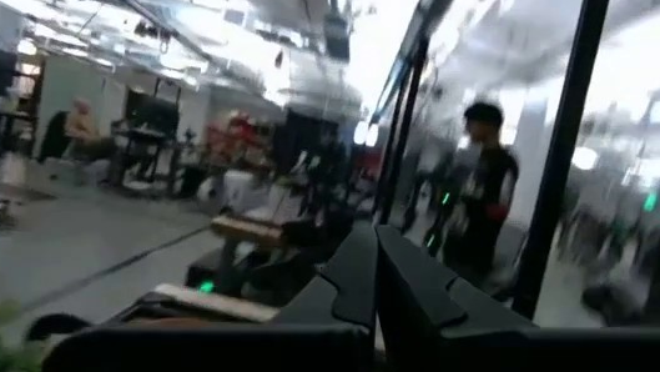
Question: What distance separates pixel (303,91) from the camera? (in metres)
Answer: approximately 4.72 metres

Question: Quick check: how far is pixel (416,298) from pixel (253,135)? (in metres)
Answer: approximately 4.86 metres

Question: Depth-wise, which is further back, pixel (30,124) or pixel (416,298)?
Answer: pixel (30,124)

Question: Hey, which is nearer the camera, pixel (286,229) or pixel (253,135)?
Answer: pixel (286,229)

Question: Calculate the distance from pixel (227,144) to pixel (30,124). (in metres)
Answer: approximately 1.96 metres

Question: So how far away from us is pixel (227,144) in this picture? (in metres)
Answer: approximately 4.83 metres

Question: Give the 3D distance separating pixel (357,315) and pixel (303,91). (in metres)
Answer: approximately 4.81 metres

Question: Camera distance of pixel (357,315)? (in metres)
Answer: approximately 0.06 metres

